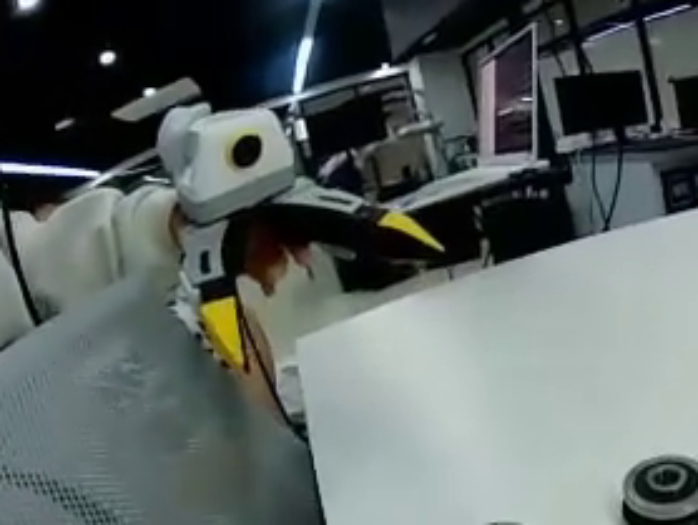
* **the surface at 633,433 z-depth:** 26 cm
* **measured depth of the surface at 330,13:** 440 cm
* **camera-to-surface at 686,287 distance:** 43 cm
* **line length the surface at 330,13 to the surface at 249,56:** 82 cm
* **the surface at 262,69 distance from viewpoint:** 496 cm
